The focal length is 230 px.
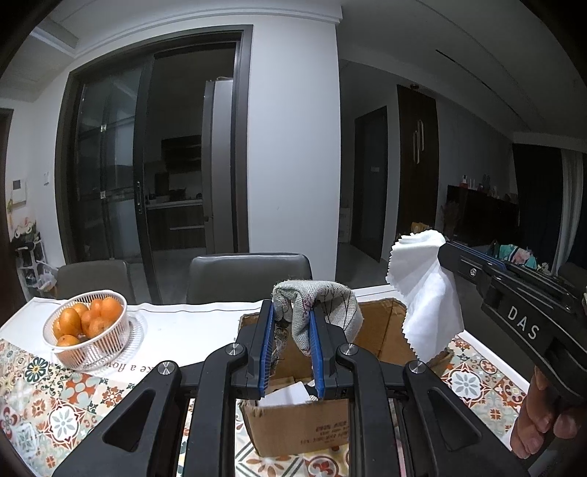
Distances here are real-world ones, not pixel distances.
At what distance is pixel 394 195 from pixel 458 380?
2466mm

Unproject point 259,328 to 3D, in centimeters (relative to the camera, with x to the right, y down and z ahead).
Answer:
(-1.3, 3.3, 9.0)

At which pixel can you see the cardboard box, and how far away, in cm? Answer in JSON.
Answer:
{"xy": [305, 426], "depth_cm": 16.9}

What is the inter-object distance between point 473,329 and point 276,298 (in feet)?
1.992

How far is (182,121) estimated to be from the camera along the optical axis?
270.6cm

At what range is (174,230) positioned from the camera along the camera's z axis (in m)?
2.989

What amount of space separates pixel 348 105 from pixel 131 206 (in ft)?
10.844

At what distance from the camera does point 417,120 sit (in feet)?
6.699

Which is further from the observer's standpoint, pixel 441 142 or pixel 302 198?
pixel 441 142

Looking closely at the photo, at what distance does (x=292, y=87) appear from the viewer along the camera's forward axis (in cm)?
113.5

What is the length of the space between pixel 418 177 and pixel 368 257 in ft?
4.311

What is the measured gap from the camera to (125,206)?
49.06 inches

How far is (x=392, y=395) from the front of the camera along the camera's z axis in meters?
0.061

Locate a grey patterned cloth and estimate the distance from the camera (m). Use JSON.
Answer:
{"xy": [323, 305], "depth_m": 0.118}

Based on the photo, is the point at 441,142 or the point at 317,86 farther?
the point at 441,142

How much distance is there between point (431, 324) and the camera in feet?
0.446

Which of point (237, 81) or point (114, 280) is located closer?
point (114, 280)

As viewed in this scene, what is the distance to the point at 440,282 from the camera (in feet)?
0.444

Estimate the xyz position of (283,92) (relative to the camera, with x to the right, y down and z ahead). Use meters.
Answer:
(-0.046, -0.957, 1.135)
